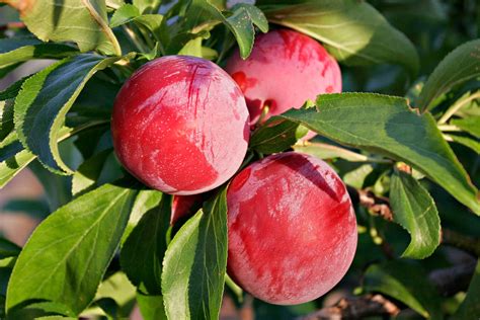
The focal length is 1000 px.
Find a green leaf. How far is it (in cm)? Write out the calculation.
Pixel: (71, 250)
Edge pixels: (8, 311), (131, 183)
Span in pixels = sqrt((131 - 8)^2 + (311 - 183)^2) = 178 px
Actual span ≈ 6.3 cm
Depth = focal length * actual span / span in pixels = 1000 * 6.3 / 178 = 35.4 cm
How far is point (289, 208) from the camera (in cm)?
32.6
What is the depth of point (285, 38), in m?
0.367
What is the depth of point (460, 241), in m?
0.430
